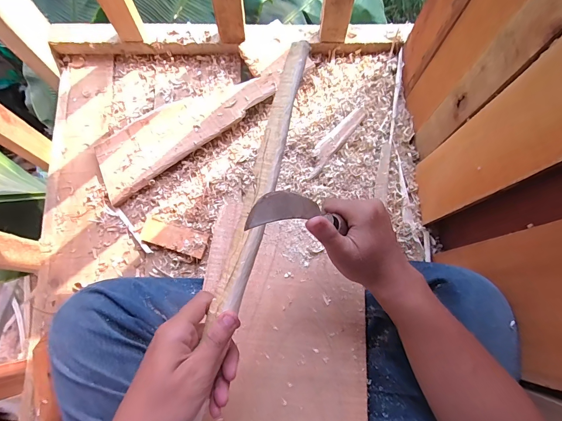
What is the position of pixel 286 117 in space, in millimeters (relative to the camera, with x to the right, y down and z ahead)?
(4, -77, 272)

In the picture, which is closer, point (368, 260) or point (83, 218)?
point (368, 260)

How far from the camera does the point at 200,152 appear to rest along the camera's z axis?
634 millimetres

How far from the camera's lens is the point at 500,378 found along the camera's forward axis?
294 millimetres

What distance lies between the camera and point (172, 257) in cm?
57.8

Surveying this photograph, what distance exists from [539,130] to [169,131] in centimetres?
56.0

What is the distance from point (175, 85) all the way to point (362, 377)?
2.070ft

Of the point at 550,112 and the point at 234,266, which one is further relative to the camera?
the point at 550,112

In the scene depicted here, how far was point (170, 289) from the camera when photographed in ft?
1.302

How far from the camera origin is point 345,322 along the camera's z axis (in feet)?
1.260

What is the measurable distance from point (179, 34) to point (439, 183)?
1.887 feet

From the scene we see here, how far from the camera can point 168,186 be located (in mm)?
615

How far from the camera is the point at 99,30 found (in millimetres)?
682

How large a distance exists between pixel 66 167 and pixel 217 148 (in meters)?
0.290

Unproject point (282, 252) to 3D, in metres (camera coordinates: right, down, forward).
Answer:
(0.002, 0.054, 0.403)

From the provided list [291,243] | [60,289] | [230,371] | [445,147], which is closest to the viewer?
[230,371]

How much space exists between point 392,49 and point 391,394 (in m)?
0.637

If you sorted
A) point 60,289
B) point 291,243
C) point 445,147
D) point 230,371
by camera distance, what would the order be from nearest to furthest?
point 230,371 < point 291,243 < point 445,147 < point 60,289

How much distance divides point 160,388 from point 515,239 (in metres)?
0.397

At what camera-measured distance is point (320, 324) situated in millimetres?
377

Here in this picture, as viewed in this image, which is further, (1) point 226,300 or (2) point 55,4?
(2) point 55,4

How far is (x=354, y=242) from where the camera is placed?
0.294m

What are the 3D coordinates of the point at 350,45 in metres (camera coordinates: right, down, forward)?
(0.142, -0.338, 0.669)
